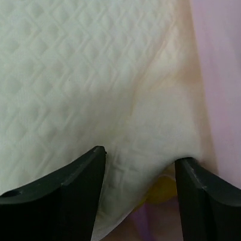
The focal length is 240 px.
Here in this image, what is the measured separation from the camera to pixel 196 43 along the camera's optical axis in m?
0.160

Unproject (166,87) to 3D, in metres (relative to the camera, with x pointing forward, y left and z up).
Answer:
(0.145, -0.029, 0.020)

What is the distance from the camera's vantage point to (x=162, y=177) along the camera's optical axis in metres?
0.135

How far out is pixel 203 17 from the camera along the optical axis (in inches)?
6.42

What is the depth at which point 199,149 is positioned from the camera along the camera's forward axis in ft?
0.409

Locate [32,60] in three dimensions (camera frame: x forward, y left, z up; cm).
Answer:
(15.2, 5.3, 3.7)

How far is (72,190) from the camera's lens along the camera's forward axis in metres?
0.095

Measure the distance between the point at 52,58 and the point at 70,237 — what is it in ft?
0.348

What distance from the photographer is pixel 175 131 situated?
4.98 inches

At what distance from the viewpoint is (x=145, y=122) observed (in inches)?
5.22

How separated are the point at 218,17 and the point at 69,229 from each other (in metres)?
0.164

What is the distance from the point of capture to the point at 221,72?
5.97 inches

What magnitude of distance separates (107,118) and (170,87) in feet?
0.145

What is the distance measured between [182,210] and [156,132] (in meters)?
0.043

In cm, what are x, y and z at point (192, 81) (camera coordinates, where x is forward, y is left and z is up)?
(14.7, -4.6, 2.5)

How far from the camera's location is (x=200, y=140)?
12.6cm

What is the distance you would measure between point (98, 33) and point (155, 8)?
4.8 cm

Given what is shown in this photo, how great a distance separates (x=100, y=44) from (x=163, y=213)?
11.7cm
